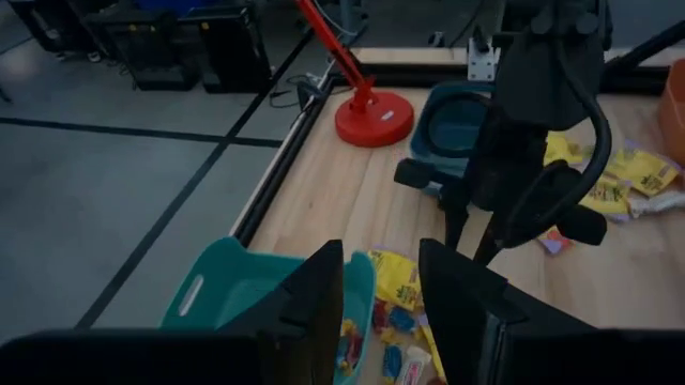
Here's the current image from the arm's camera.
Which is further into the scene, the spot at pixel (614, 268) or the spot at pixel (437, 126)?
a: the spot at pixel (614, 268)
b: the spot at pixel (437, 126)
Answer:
b
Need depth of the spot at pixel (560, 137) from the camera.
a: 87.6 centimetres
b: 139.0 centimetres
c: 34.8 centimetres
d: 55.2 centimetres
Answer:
d
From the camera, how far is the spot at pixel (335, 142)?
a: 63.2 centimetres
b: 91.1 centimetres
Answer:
a
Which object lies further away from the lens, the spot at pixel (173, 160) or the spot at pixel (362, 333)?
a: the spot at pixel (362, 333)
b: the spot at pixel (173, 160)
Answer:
b
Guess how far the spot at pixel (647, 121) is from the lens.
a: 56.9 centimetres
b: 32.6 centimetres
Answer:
a
